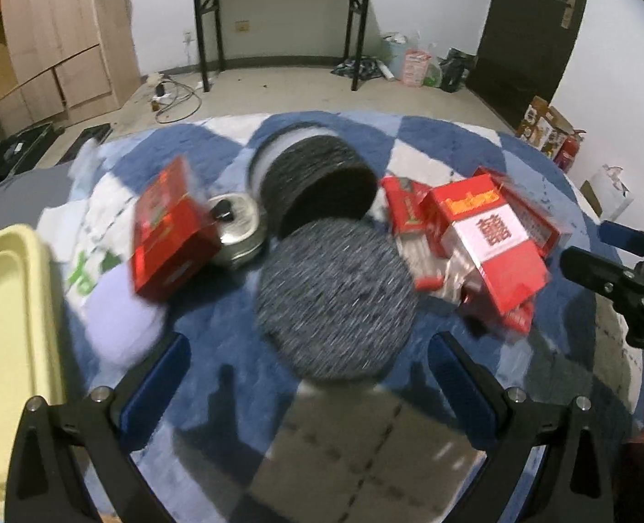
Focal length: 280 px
Which is nearer in depth, the spot at pixel (243, 56) or the round dark grey disc seen at (335, 301)?
The round dark grey disc seen at (335, 301) is closer.
Estimate how far the spot at pixel (343, 23) lies from the spot at pixel (378, 150) in the physical scene. Use inches.
Just about 68.2 inches.
Find a blue-and-white checked blanket. Give the pixel, then the depth in inches.
(201, 319), 6.3 inches
How far into the scene is the spot at pixel (407, 349), counting from the camera? Use inches.
Around 6.3 inches.
Find a red box. Give the pixel, then the depth in inches.
(172, 232), 5.0 inches
Which has more distance from the camera: the round metal tin or the spot at pixel (372, 75)?
The spot at pixel (372, 75) sits farther back.
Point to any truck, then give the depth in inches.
I'd need a view that shows the truck, and this one doesn't.
